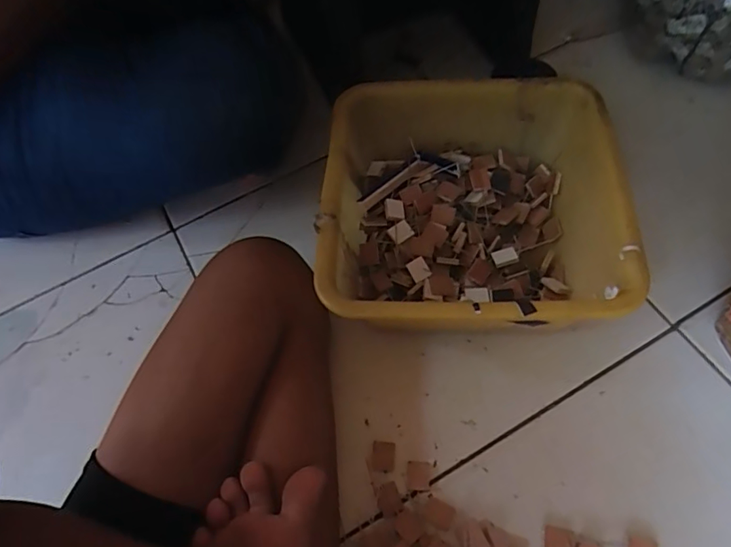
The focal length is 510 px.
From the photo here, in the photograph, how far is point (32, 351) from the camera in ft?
1.805

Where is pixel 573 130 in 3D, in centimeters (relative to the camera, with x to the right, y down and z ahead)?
(21.8, -15.0, 53.0)

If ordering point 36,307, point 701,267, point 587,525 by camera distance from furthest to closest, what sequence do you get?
point 36,307 → point 701,267 → point 587,525

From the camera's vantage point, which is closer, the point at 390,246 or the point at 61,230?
the point at 390,246

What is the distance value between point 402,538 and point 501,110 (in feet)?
1.445

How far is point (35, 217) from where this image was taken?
1.936ft

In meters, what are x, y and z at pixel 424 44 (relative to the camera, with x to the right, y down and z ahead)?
(0.087, -0.335, 0.740)

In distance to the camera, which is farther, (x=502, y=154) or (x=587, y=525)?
(x=502, y=154)

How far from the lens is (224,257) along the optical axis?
469 mm

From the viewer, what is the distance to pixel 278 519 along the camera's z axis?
357 millimetres

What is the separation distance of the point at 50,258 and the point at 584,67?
0.750 metres

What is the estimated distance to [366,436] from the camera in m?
0.473

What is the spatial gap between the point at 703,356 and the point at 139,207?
634 mm

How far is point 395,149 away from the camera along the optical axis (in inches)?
22.45

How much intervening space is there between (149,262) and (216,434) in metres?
0.264

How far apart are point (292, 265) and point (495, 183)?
246 millimetres

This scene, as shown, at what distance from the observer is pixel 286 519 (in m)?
0.357

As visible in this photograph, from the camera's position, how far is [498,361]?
0.499 m

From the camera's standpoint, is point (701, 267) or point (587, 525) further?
point (701, 267)

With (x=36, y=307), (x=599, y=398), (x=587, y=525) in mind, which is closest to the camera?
(x=587, y=525)

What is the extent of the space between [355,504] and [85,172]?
1.505 ft

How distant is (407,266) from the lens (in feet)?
1.687

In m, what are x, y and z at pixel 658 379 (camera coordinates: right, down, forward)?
(0.279, 0.101, 0.481)
